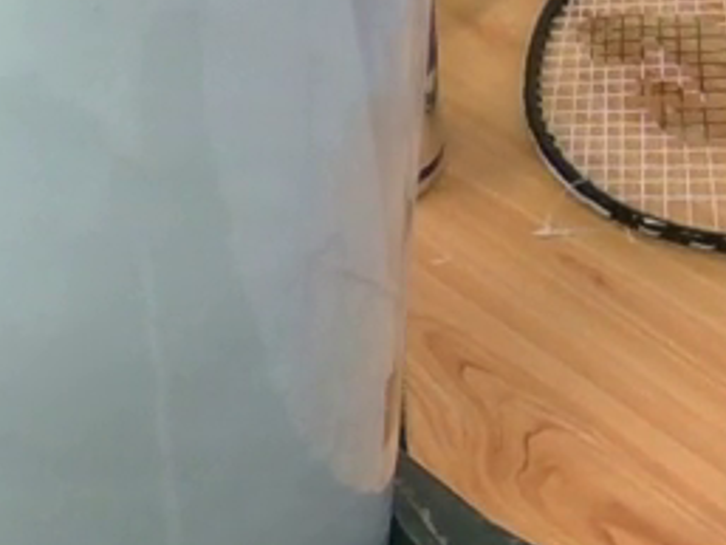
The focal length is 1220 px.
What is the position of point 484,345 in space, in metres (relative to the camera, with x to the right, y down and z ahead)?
(0.045, 0.029, 0.505)

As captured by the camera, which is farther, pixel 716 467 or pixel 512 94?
pixel 512 94

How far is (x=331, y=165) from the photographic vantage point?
0.257 feet

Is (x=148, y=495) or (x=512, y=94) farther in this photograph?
(x=512, y=94)

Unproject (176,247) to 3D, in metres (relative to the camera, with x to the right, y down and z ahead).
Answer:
(-0.011, -0.002, 0.073)

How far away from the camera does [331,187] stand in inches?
3.11

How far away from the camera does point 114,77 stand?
6.8 centimetres

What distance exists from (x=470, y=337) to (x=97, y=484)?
43.6 cm

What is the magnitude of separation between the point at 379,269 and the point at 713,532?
1.267 ft

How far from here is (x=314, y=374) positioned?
0.272 feet

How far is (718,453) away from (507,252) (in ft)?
0.395

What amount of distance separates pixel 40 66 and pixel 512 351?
44.5 cm

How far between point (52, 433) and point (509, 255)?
469 millimetres

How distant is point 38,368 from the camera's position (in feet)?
0.236

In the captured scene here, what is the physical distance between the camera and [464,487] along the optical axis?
463mm

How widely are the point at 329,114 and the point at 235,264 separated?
0.036 feet

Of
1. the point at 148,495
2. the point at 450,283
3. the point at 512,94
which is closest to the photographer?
the point at 148,495

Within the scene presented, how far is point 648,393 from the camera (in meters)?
0.484

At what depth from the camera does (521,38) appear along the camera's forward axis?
63.0 centimetres

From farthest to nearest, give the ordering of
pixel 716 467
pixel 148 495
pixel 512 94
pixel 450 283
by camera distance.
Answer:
pixel 512 94 → pixel 450 283 → pixel 716 467 → pixel 148 495

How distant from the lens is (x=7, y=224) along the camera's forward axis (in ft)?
0.225

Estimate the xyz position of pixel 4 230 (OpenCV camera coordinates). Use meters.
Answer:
(-0.021, -0.003, 0.069)
